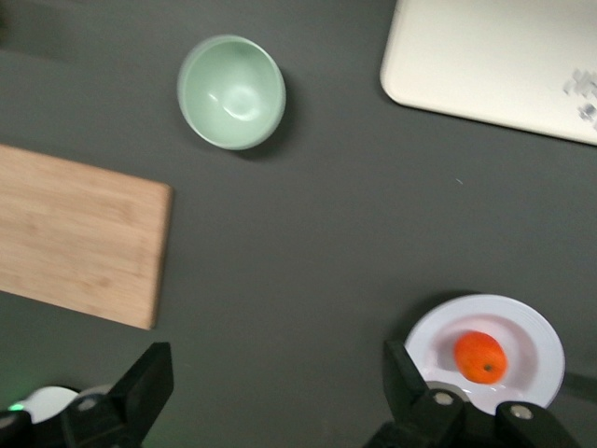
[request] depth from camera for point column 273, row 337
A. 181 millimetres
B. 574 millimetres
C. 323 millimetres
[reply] B. 574 millimetres
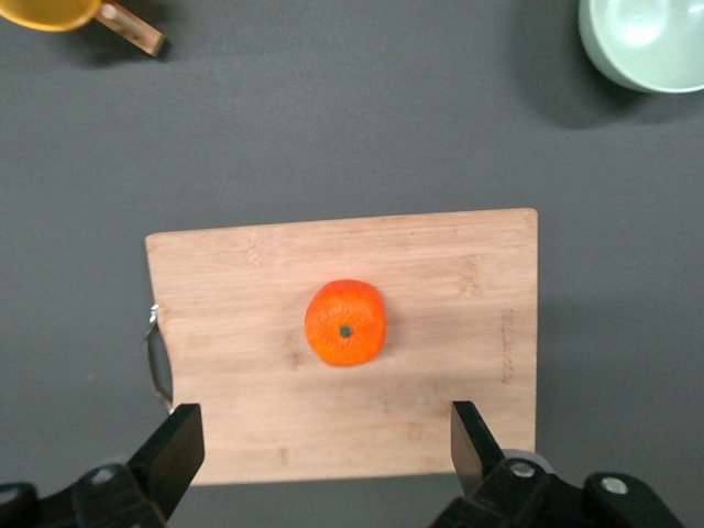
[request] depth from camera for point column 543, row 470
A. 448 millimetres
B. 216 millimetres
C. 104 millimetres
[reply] C. 104 millimetres
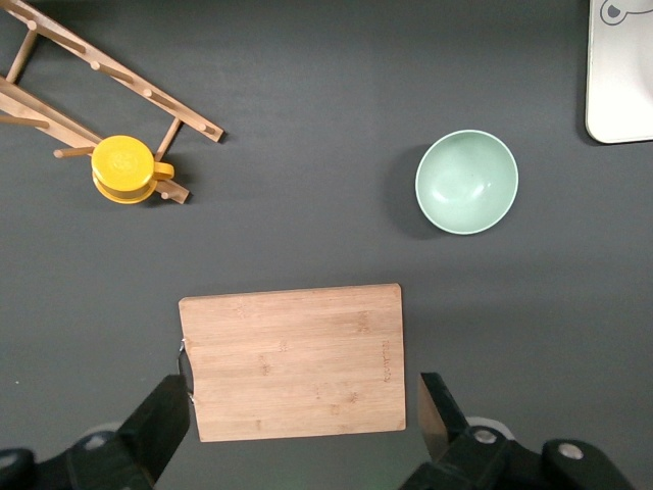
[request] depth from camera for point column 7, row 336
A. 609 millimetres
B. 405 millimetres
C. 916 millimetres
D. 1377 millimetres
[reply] A. 609 millimetres
